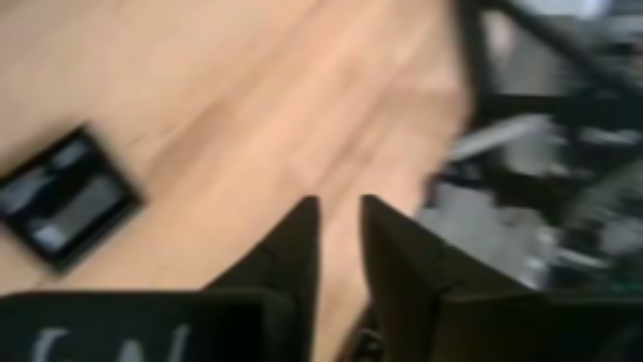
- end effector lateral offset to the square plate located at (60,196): 14.0 centimeters to the left.
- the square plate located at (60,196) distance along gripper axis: 8.6 centimeters.
